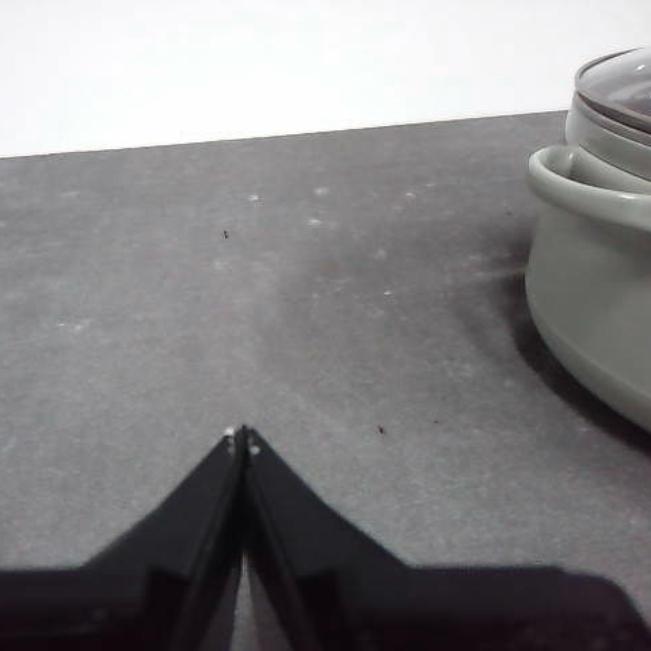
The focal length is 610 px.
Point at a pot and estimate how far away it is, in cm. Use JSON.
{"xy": [594, 278], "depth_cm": 26.9}
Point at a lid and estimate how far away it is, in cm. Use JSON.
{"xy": [621, 84], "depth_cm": 31.8}
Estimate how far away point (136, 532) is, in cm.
8.8
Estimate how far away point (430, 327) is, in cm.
38.1
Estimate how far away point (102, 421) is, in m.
0.328
